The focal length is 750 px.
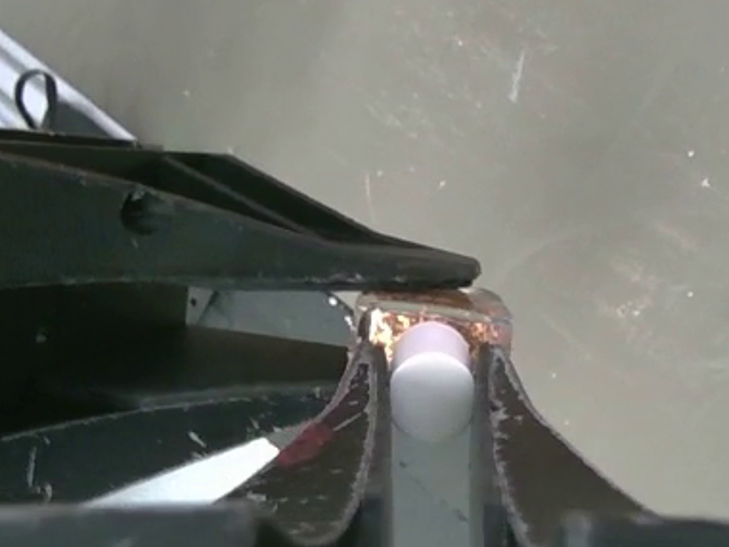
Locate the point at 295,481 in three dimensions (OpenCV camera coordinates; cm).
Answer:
(-0.7, 2.3, 8.5)

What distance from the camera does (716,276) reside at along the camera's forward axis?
36.8 cm

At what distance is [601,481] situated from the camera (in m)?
0.083

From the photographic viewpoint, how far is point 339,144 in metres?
0.475

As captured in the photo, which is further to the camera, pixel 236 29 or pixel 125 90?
pixel 125 90

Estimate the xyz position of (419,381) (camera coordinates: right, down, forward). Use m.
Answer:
(0.010, 0.019, 0.133)

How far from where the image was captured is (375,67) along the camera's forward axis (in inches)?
17.89

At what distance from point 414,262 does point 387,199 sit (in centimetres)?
29.6

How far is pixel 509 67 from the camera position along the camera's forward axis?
410 mm

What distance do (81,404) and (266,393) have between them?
3.5cm

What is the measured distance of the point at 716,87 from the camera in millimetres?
356

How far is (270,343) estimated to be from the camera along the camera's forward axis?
19.7cm

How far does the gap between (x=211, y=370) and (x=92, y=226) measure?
0.047 meters

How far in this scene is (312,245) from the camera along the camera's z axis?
6.25 inches

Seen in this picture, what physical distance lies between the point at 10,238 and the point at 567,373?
1.125 feet

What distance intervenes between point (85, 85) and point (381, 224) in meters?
0.270

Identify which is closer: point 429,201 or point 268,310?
point 429,201

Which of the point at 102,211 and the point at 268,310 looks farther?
the point at 268,310

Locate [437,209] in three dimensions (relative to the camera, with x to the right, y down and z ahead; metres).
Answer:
(0.044, -0.038, 0.445)

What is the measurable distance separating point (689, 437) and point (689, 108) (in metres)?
0.174

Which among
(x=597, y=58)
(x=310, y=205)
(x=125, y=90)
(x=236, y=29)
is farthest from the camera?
(x=125, y=90)

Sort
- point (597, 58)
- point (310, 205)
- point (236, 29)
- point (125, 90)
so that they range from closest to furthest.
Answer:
point (310, 205)
point (597, 58)
point (236, 29)
point (125, 90)

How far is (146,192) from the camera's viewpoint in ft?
0.465
